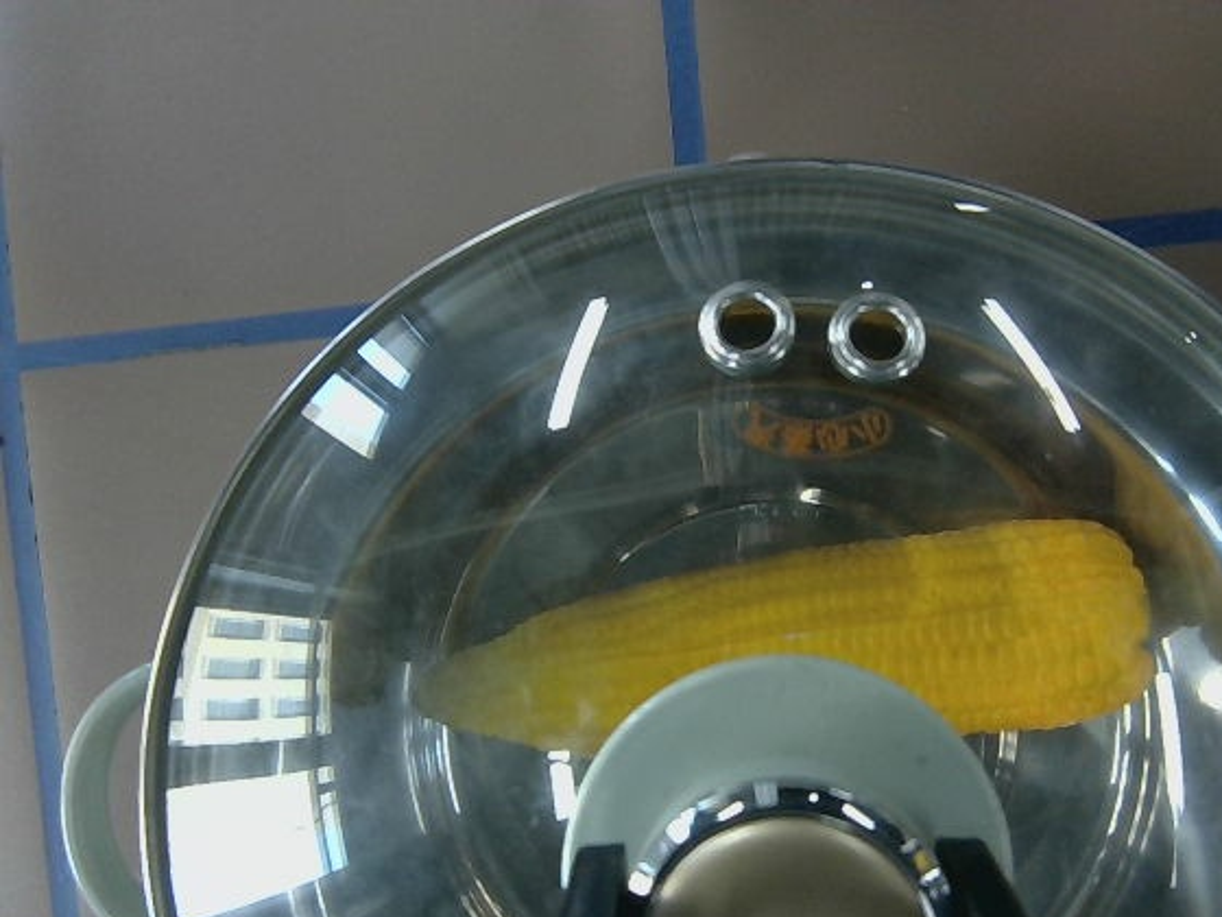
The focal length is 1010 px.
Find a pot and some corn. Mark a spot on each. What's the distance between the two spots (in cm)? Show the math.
Pot: at (695, 370), depth ~ 23.6 cm
Corn: at (1011, 623), depth ~ 22.7 cm
Difference across the image ~ 9.2 cm
Depth difference = 23.6 - 22.7 = 0.9 cm
Distance = sqrt(difference across the image**2 + depth difference**2) = sqrt(9.2**2 + 0.9**2) = 9.2 cm
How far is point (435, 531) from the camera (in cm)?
23.2
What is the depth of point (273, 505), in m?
0.20
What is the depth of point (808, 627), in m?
0.23
